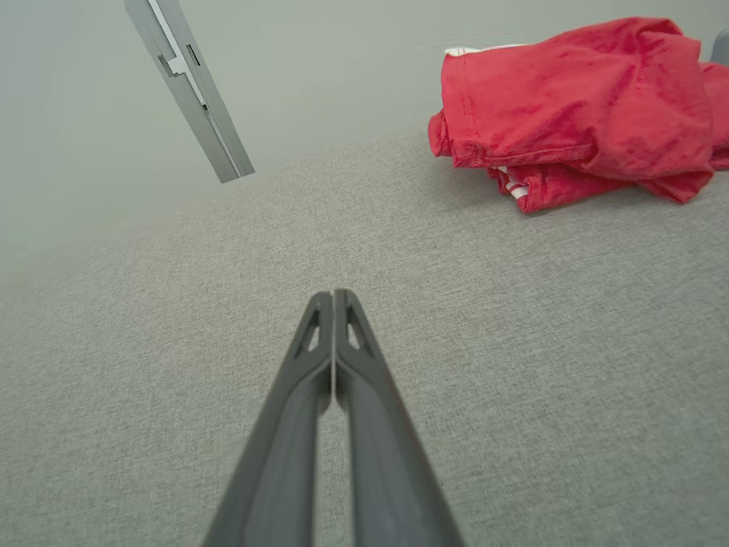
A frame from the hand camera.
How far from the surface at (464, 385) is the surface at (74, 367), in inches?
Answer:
roughly 10 in
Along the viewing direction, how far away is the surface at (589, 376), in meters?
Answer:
roughly 0.18 m
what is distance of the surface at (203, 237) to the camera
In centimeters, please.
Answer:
roughly 33 cm
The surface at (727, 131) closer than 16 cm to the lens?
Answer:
no
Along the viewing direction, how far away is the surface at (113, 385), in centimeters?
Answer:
roughly 22 cm
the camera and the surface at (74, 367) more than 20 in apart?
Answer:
no
